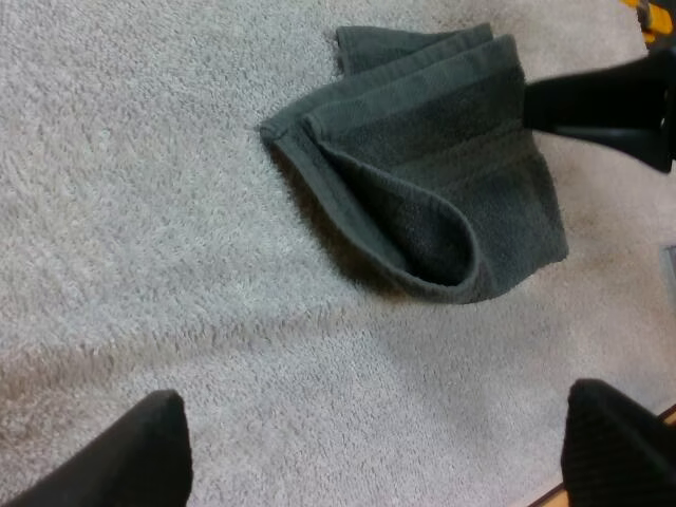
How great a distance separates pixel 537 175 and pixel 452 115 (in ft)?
0.257

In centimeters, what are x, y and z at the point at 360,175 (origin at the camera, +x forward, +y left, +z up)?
(32.8, -0.5, 4.6)

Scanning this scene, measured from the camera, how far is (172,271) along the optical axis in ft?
0.893

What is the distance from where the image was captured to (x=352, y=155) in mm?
339

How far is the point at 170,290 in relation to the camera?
270 mm

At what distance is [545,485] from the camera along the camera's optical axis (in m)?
0.400

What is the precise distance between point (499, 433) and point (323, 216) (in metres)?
0.169

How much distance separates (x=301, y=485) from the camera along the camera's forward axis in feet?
0.957

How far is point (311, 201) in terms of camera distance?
32.7cm

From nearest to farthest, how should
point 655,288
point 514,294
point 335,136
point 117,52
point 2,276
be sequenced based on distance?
point 2,276, point 117,52, point 335,136, point 514,294, point 655,288

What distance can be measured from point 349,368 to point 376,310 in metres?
0.037

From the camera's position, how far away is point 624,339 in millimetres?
493

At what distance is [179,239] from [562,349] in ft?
0.916

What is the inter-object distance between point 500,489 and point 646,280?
25.2 cm

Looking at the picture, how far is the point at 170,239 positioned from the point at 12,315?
0.224 ft

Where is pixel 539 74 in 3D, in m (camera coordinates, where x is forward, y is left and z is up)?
(0.490, -0.142, 0.144)

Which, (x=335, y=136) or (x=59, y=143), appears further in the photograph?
(x=335, y=136)

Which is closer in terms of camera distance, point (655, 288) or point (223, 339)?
point (223, 339)

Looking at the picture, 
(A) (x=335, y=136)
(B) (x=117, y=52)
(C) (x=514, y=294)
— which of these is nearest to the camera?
(B) (x=117, y=52)

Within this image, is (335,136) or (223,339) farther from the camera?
(335,136)

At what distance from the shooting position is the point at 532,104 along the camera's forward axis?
1.096ft

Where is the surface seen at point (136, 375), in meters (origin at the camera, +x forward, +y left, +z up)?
(0.254, 0.084, -0.043)

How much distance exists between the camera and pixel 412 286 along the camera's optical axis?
1.106ft
